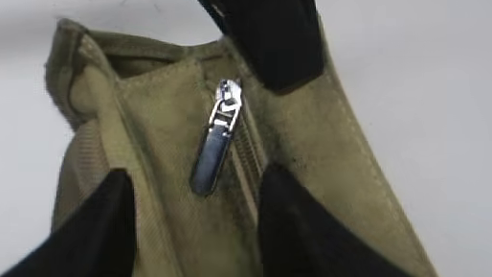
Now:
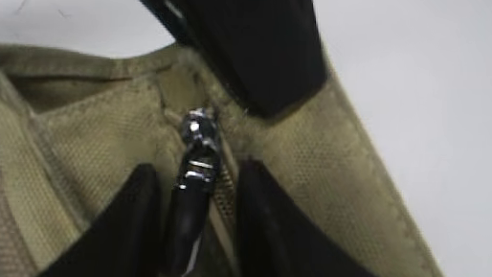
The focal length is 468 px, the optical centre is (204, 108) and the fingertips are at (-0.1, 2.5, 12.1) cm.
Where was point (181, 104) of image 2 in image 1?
[218, 77]
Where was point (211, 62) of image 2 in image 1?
[239, 48]
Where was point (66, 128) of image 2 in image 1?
[138, 90]
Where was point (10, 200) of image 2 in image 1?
[102, 137]
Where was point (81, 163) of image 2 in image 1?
[147, 114]
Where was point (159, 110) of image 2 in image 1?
[202, 80]
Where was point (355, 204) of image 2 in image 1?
[341, 156]
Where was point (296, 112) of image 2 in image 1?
[300, 88]
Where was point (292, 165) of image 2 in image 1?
[296, 126]
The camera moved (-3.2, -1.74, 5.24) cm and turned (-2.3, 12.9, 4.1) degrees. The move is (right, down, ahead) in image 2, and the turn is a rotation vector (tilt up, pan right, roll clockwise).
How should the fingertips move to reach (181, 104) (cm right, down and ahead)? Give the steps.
In image 1: (218, 77)
Lens distortion: small
Corrected for the turn = (218, 77) rotated by (2.3, -12.9, -4.1) degrees = (108, 60)
Shift in x = 108 − 181 = -73 px
Pixels from centre = 108 − 204 = -96 px
Depth = (focal length × move right − pixels from centre × move ahead) / shift = (468 × (-3.2) − (-96) × 5.24) / (-73) = (-1497.6 − (-503.04)) / (-73) = -994.56 / (-73) = 13.6 cm
Right of the camera = (x − centre x) × depth / focal length = (181 − 204) × 13.6 / 468 = -0.7 cm
Down from the camera = (y − centre y) × depth / focal length = (104 − 108) × 13.6 / 468 = -0.1 cm
Offset = (right, down, depth) − fingertips = (-0.7, -0.1, 13.6) − (-0.1, 2.5, 12.1) = (-0.6, -2.6, 1.5) cm
Between the fingers? no
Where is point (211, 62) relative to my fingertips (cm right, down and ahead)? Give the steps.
In image 1: (239, 48)
Lens distortion: small
Corrected for the turn = (239, 48) rotated by (2.3, -12.9, -4.1) degrees = (128, 29)
Shift in x = 128 − 211 = -83 px
Pixels from centre = 128 − 204 = -76 px
Depth = (focal length × move right − pixels from centre × move ahead) / shift = (468 × (-3.2) − (-76) × 5.24) / (-83) = (-1497.6 − (-398.24)) / (-83) = -1099.36 / (-83) = 13.2 cm
Right of the camera = (x − centre x) × depth / focal length = (211 − 204) × 13.2 / 468 = 0.2 cm
Down from the camera = (y − centre y) × depth / focal length = (62 − 108) × 13.2 / 468 = -1.3 cm
Offset = (right, down, depth) − fingertips = (0.2, -1.3, 13.2) − (-0.1, 2.5, 12.1) = (0.3, -3.8, 1.1) cm
Between the fingers? no
